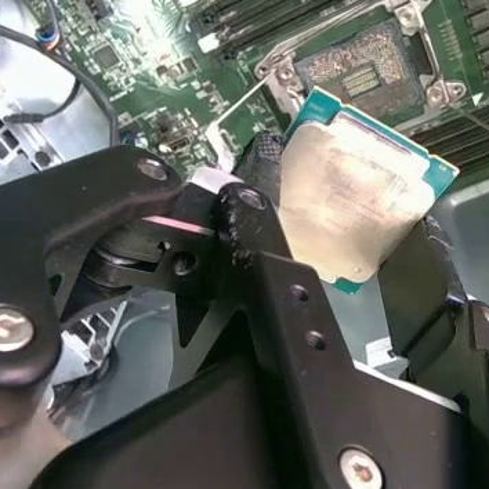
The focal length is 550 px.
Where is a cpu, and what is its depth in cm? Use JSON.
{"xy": [357, 192], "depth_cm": 14.4}
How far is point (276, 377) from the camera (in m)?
0.072
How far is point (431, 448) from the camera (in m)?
0.080
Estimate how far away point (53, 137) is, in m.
0.342
